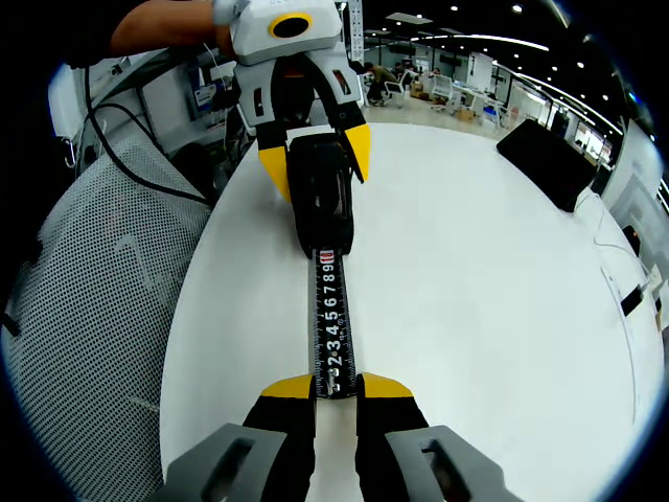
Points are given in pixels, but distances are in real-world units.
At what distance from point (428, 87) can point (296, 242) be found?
14.486 ft

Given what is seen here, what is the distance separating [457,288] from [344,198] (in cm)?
11.0

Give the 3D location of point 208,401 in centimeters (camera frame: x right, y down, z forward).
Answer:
(-8.6, 9.2, 11.0)

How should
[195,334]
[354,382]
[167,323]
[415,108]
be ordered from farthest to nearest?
1. [415,108]
2. [167,323]
3. [195,334]
4. [354,382]

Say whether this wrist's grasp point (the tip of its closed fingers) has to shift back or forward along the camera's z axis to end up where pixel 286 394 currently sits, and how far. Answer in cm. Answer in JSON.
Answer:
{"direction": "back", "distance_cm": 4.9}

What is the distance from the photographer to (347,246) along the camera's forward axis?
0.18m

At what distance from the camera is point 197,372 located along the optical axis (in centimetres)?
12.1

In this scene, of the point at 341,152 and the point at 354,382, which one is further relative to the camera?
the point at 341,152

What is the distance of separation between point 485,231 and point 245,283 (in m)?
0.23

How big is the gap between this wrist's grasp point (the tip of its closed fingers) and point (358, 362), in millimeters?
9

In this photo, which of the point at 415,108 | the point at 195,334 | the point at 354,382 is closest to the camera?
the point at 354,382

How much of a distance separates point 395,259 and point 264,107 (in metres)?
0.16

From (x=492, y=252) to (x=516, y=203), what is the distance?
0.450 ft

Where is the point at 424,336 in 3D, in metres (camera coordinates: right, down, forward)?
(0.058, 0.048, 0.132)

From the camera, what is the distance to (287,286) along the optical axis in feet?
0.53

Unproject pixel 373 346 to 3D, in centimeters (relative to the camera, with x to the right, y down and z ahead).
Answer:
(2.3, 5.2, 13.2)

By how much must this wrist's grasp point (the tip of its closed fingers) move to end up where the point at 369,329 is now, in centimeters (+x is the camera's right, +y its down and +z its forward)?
(1.7, -1.9, 1.4)

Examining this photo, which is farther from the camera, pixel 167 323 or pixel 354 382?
pixel 167 323

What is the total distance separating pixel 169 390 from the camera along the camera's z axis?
11.0 centimetres

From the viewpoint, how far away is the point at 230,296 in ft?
0.52

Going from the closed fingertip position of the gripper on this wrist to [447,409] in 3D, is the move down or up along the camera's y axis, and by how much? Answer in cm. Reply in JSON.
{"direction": "down", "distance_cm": 2.7}

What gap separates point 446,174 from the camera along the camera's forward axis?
26.7cm

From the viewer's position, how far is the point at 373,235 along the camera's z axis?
0.19 meters

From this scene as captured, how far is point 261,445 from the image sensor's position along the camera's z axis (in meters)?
0.04

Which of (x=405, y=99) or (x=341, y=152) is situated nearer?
(x=341, y=152)

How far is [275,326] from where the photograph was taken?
142mm

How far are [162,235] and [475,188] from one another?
15.31 inches
